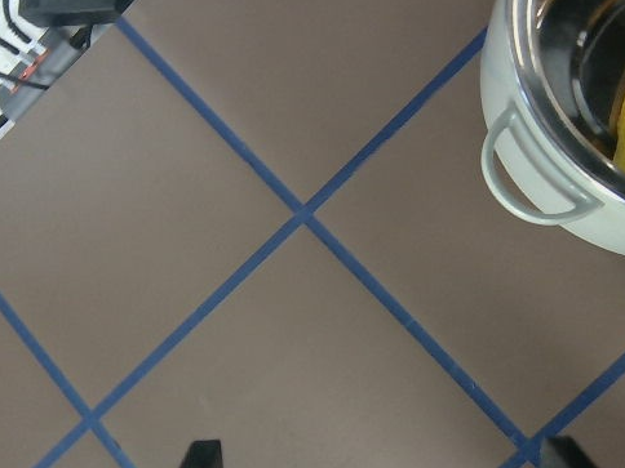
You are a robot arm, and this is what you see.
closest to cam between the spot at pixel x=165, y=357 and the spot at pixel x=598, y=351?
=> The spot at pixel x=598, y=351.
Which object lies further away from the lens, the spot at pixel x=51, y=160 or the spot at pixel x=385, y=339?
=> The spot at pixel x=51, y=160.
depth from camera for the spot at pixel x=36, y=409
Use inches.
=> 19 inches.
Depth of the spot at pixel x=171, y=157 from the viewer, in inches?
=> 19 inches.
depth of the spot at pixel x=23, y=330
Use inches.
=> 20 inches.
